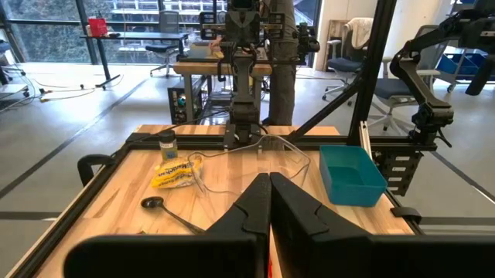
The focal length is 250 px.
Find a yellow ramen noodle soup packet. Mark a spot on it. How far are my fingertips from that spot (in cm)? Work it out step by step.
Where the fingertips would meet: at (272, 185), depth ~ 11.0 cm
Yellow ramen noodle soup packet: at (174, 176), depth ~ 61.7 cm
Forward = object depth - fingertip depth = 61.7 - 11.0 = 50.7 cm
Right of the fingertips ~ -19.4 cm
Down from the fingertips ~ 6.8 cm
Straight-line distance = sqrt(forward**2 + right**2 + down**2) = sqrt(50.7**2 + (-19.4)**2 + 6.8**2) = 54.7 cm
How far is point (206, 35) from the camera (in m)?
0.55
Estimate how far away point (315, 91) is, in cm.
381.2
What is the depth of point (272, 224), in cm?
9.1
